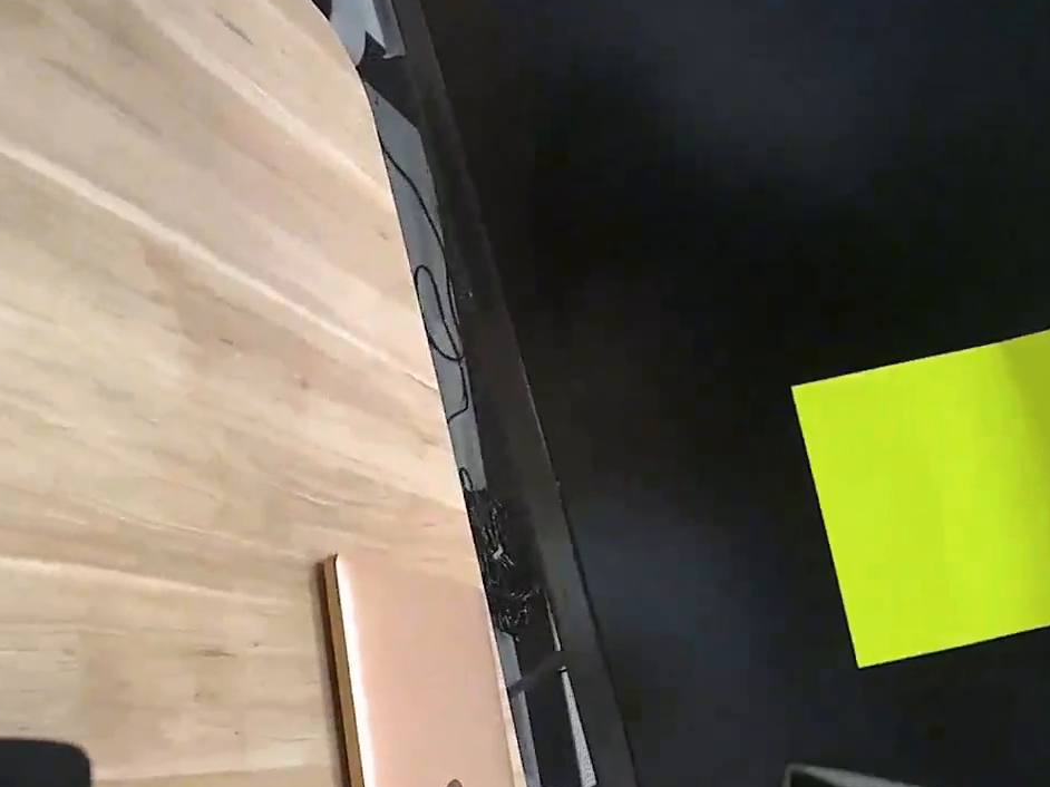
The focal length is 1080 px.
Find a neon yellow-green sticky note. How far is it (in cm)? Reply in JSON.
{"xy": [955, 466], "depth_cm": 28.8}
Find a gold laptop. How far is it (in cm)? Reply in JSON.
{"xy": [420, 681], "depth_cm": 67.9}
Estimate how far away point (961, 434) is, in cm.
28.7
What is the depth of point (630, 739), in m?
0.335
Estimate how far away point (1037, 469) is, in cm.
27.7
